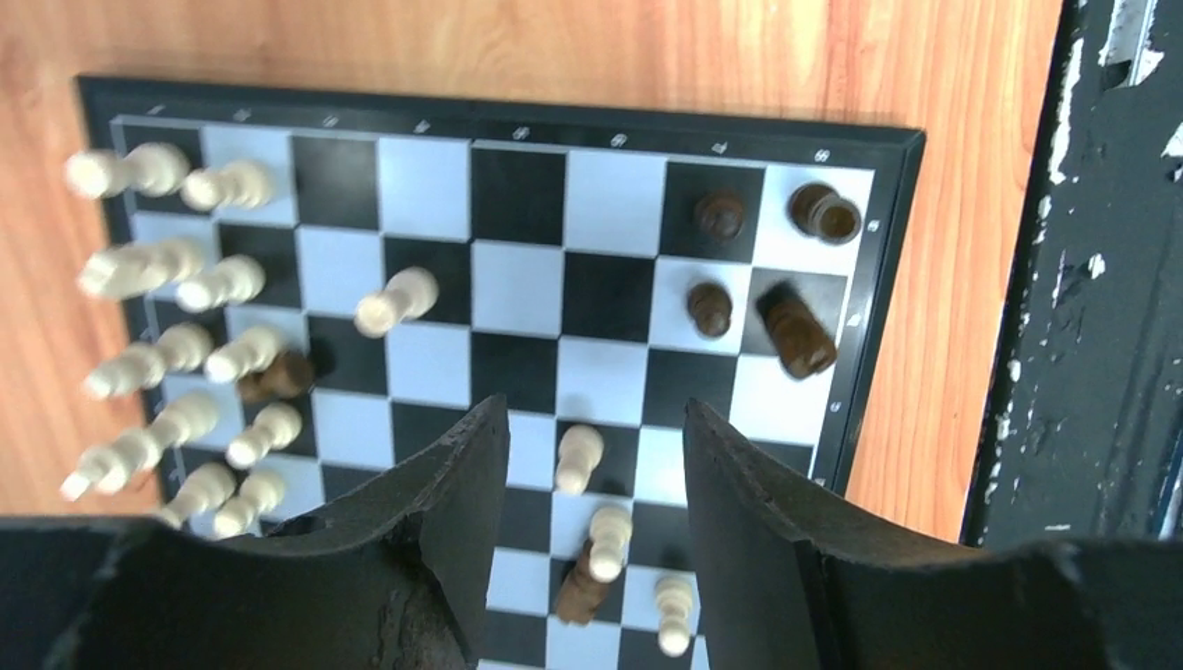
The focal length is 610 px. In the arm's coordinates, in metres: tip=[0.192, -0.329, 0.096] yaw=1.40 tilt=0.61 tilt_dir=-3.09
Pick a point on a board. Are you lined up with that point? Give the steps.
Board: at (532, 198)
Where the gripper would land if it went straight down: (626, 335)
Error right in the picture: about -0.032 m
Error up in the picture: about 0.046 m
Picture right, in the arm's axes = (cos(yaw), sin(yaw)) = (cos(1.40), sin(1.40)) = (0.170, 0.985)
Picture up, in the arm's axes = (-sin(yaw), cos(yaw)) = (-0.985, 0.170)
Move = error right * picture right + error up * picture up = -0.032 * (0.170, 0.985) + 0.046 * (-0.985, 0.170) = (-0.051, -0.024) m
Goal = tip + move = (0.192, -0.329) + (-0.051, -0.024) = (0.141, -0.353) m
Length of the move = sqrt((-0.051)^2 + (-0.024)^2) = 0.056 m
Lined up (within 0.02 m)? 0.056 >= 0.02, so no
